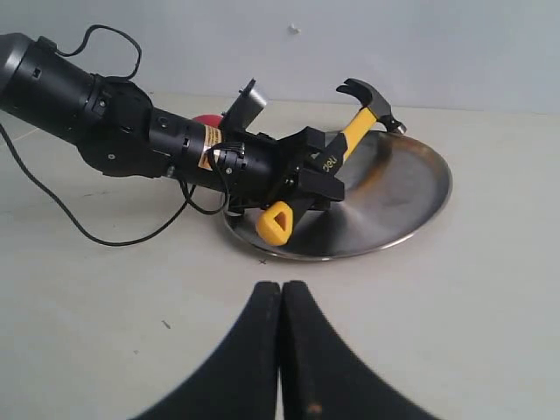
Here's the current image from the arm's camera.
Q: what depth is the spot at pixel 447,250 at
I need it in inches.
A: 15.8 in
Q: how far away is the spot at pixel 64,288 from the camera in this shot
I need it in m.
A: 0.455 m
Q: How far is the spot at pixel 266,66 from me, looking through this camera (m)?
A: 0.751 m
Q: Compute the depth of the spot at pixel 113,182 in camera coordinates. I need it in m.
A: 0.633 m
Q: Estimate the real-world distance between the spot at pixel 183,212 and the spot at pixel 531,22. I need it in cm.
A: 47.8 cm
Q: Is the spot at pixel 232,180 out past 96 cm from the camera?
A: no
